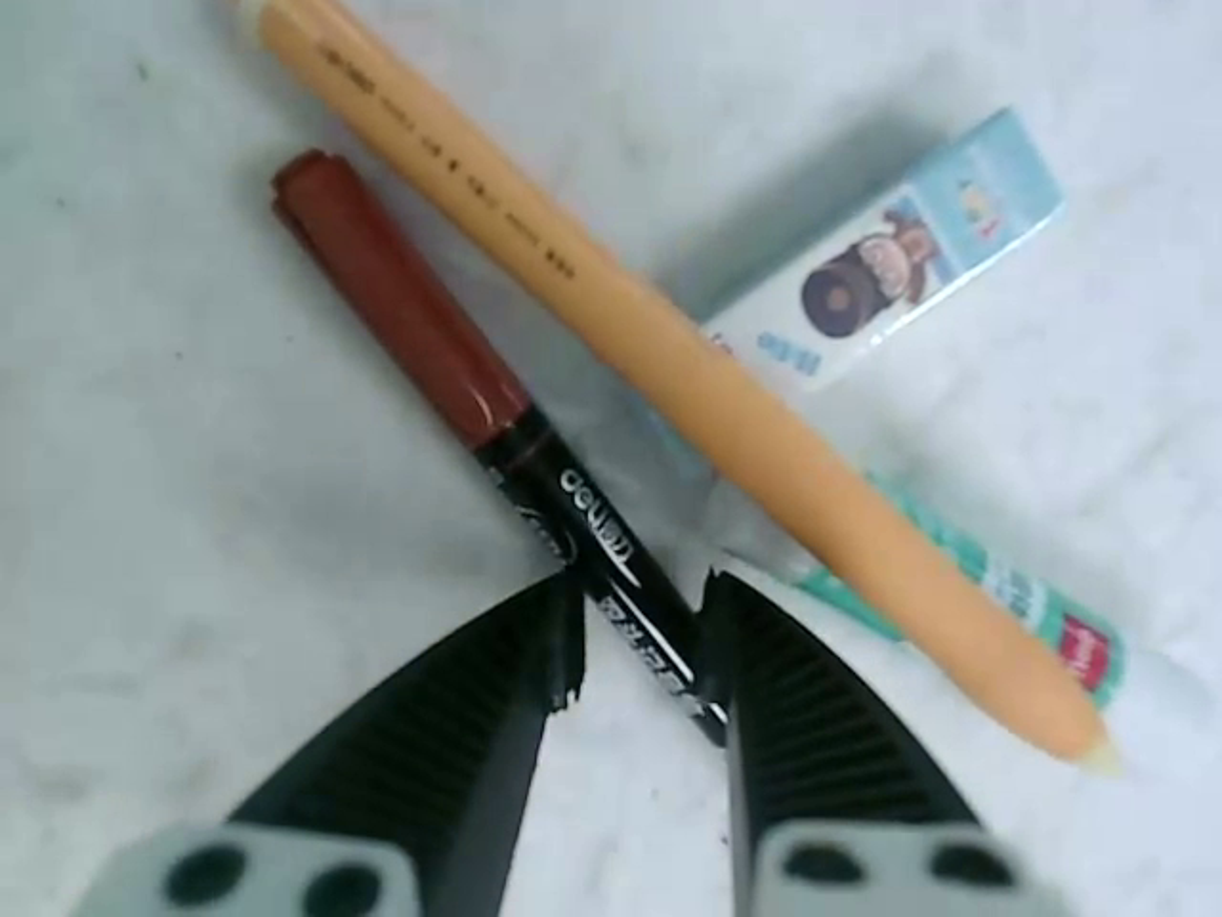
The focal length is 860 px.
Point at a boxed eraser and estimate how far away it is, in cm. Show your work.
Location: (982, 191)
Edge pixels: (747, 363), (1038, 153)
Span in the image = sqrt((1038 - 747)**2 + (363 - 153)**2) = 359 px
Actual span ~ 4.4 cm
Depth = focal length * actual span / span in the image = 860 * 4.4 / 359 = 10.5 cm
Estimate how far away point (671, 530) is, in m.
0.143
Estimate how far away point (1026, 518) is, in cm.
15.2
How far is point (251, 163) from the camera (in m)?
0.122
